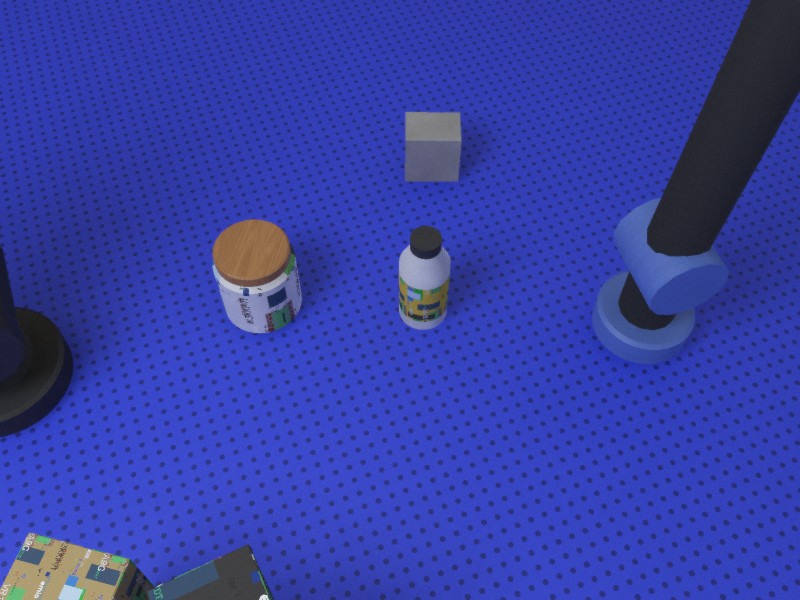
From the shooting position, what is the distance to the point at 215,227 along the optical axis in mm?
932

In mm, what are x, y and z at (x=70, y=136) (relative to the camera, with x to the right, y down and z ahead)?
(-404, -200, 1013)

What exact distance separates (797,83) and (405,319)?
427 mm

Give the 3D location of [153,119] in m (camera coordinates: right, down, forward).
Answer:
(-0.307, -0.225, 1.030)

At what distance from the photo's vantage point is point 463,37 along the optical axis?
1121 mm

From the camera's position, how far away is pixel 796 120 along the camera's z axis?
1.031m

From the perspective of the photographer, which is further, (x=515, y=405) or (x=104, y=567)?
(x=515, y=405)

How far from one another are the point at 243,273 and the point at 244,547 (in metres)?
0.320

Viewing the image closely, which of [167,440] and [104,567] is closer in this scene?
[104,567]

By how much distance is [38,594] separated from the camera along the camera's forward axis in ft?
1.653

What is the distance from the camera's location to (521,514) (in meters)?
0.745

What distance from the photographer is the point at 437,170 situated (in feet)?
3.135

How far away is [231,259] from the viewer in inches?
30.96

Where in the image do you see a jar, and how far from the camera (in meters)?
(257, 276), 0.775 meters

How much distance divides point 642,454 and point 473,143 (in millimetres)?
430

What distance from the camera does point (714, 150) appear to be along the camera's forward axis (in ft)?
2.046

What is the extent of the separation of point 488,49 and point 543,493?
62.1 cm

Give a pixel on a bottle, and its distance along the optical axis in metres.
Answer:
(424,279), 0.785 metres

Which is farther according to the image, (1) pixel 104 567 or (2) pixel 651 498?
(2) pixel 651 498
